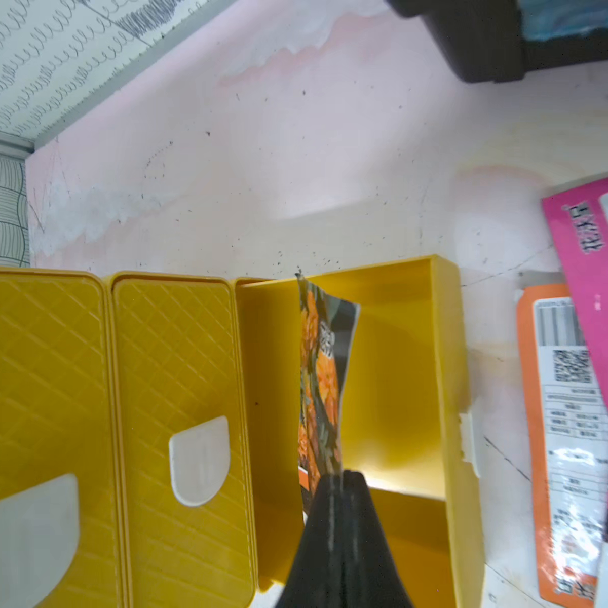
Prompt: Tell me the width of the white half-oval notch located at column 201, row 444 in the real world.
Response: about 3.2 cm

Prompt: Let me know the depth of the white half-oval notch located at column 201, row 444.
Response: about 17.9 cm

